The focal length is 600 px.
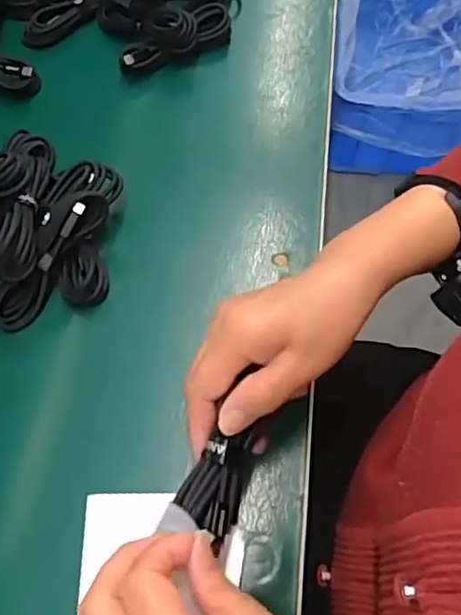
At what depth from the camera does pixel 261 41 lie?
54.4cm

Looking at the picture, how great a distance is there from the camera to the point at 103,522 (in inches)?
14.31

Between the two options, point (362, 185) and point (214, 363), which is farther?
point (362, 185)

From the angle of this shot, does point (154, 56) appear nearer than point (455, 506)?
No

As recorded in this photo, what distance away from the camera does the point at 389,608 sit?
278 millimetres

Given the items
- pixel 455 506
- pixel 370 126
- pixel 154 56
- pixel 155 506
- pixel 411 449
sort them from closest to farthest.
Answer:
pixel 455 506 < pixel 411 449 < pixel 155 506 < pixel 154 56 < pixel 370 126

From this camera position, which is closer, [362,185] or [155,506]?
[155,506]

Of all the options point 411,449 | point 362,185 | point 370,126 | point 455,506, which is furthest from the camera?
point 362,185

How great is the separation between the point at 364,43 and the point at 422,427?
159.2cm

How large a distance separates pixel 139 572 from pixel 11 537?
14.4 cm

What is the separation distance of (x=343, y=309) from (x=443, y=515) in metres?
0.120

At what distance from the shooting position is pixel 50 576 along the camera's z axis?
0.376 meters

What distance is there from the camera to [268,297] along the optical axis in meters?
0.328

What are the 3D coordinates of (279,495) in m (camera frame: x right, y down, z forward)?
(0.028, 0.109, 0.371)

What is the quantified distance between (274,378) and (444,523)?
0.108 meters

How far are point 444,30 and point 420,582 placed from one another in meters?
1.700

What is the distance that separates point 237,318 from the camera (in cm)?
31.9

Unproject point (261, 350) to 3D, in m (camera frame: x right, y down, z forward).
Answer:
(0.016, 0.021, 0.322)

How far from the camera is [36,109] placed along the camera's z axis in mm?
515

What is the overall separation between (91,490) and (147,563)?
5.06 inches

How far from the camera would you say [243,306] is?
322 millimetres

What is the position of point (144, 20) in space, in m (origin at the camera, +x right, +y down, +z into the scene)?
(-0.078, -0.258, 0.504)

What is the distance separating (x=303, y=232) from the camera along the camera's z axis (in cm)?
44.6
